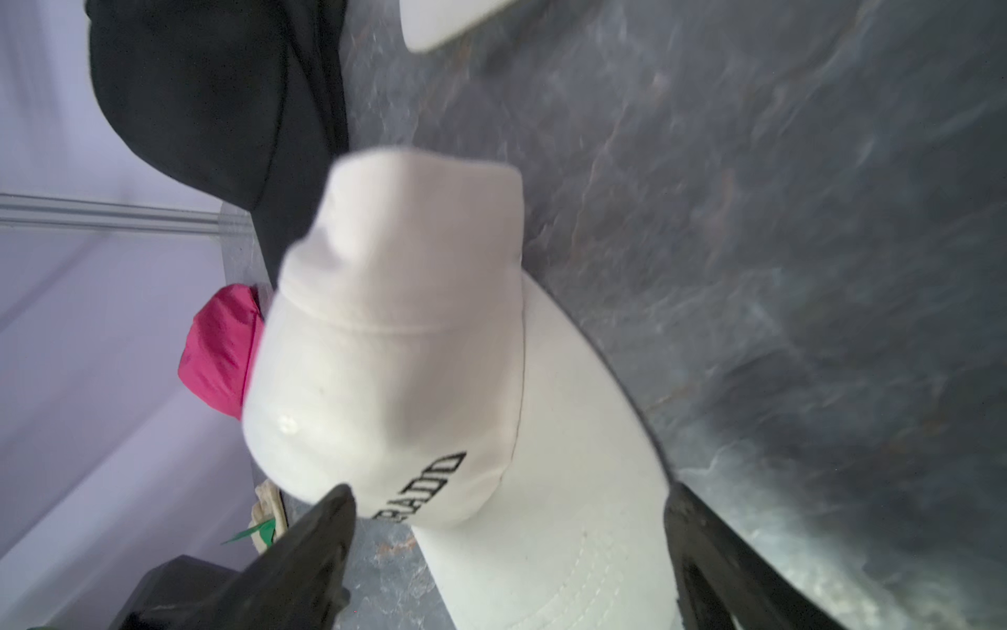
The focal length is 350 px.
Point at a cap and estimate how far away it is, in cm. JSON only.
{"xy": [522, 506], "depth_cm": 15.7}
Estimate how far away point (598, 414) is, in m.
0.136
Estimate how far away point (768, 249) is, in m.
0.100
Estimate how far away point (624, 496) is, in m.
0.130
